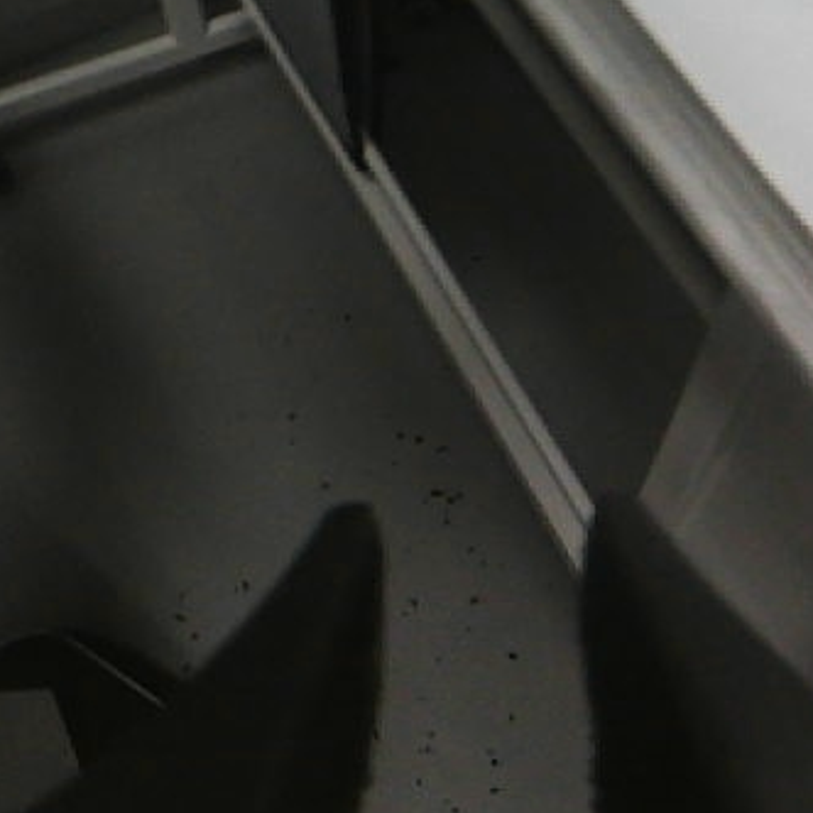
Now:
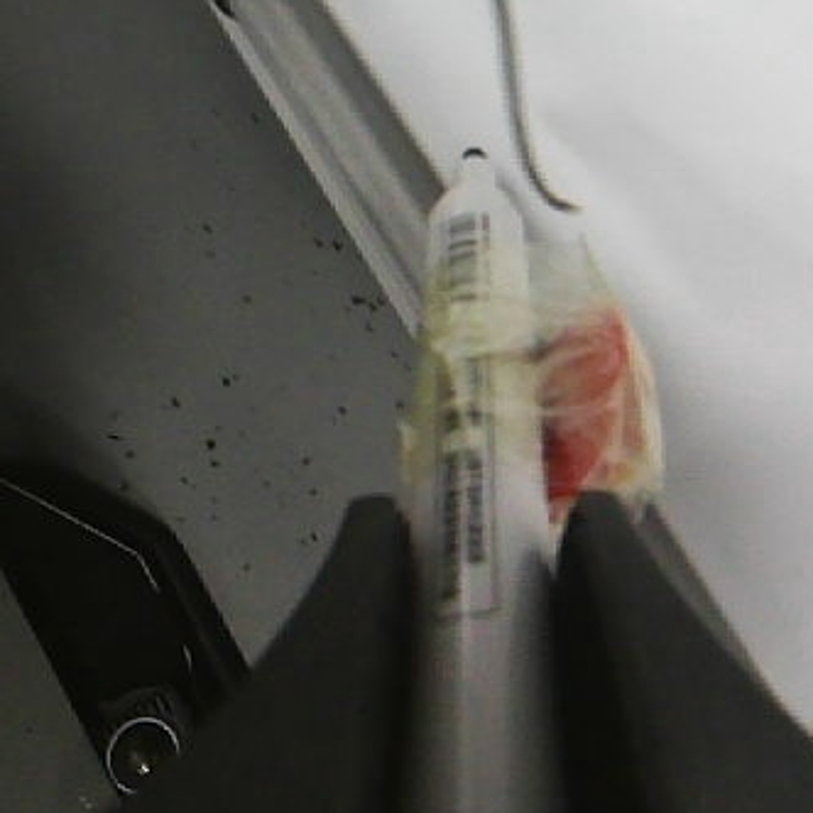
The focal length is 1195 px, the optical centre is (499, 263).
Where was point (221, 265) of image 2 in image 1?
[303, 452]
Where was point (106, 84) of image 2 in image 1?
[209, 279]
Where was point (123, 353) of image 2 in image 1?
[199, 535]
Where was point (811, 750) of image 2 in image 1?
on the gripper
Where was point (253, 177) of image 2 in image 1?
[340, 370]
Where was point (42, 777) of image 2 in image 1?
out of view
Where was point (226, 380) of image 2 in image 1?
hidden
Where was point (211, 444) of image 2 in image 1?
hidden
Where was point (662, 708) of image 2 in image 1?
on the gripper
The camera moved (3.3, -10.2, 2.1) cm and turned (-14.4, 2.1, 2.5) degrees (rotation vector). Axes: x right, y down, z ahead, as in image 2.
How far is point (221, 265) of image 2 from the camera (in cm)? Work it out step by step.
Same point in image 1: (303, 452)
Lens distortion: small
With the camera's turn undone = (303, 452) rotated by (14.4, -2.1, -2.5) degrees = (261, 159)
Parallax in y = 159 - 265 = -106 px
Pixels from centre = 159 - 263 = -104 px
Depth = (focal length × move down - pixels from centre × move ahead) / parallax = (1195 × (-10.2) - (-104) × 2.1) / (-106) = (-12189 - (-218.4)) / (-106) = -11970.6 / (-106) = 112.9 cm
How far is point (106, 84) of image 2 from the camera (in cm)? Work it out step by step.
Same point in image 1: (209, 279)
Lens distortion: small
With the camera's turn undone = (209, 279) rotated by (14.4, -2.1, -2.5) degrees = (148, -14)
Parallax in y = -14 - 84 = -98 px
Pixels from centre = -14 - 263 = -277 px
Depth = (focal length × move down - pixels from centre × move ahead) / parallax = (1195 × (-10.2) - (-277) × 2.1) / (-98) = (-12189 - (-581.7)) / (-98) = -11607.3 / (-98) = 118.4 cm
